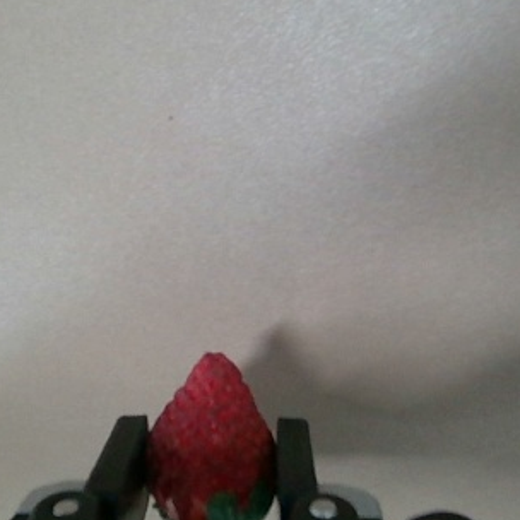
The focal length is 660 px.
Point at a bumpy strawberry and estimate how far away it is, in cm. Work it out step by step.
Pixel: (207, 450)
Edge pixels: (147, 446), (274, 446)
Apparent size = 274 − 147 = 127 px
Physical size ≈ 2.7 cm
Distance = focal length × physical size / apparent size = 660 × 2.7 / 127 = 14.0 cm
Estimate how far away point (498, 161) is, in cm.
14.7
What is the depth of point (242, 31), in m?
0.164
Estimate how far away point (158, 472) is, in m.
0.140
